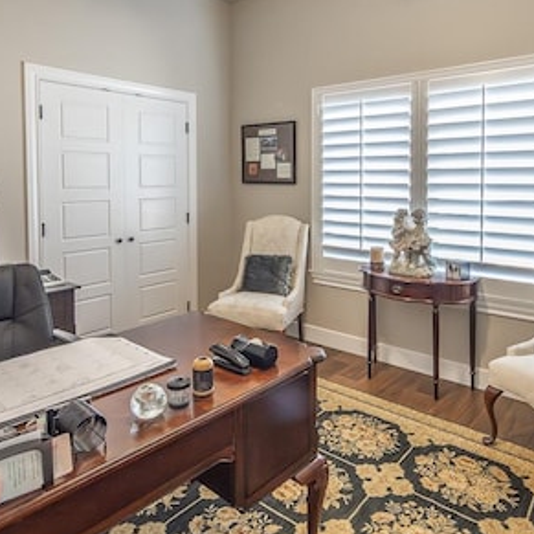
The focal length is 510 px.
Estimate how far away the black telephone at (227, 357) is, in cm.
166.0
